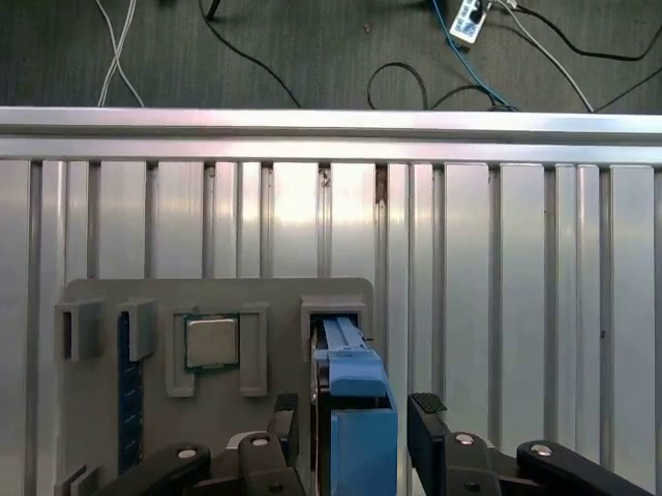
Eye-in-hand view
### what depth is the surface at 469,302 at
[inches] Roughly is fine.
about 11 in

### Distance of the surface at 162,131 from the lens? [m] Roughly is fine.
about 0.29 m

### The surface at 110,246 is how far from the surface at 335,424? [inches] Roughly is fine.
about 9 in

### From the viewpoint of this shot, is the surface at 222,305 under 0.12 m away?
nope

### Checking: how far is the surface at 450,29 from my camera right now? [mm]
about 1132 mm

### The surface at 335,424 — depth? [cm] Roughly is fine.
about 12 cm

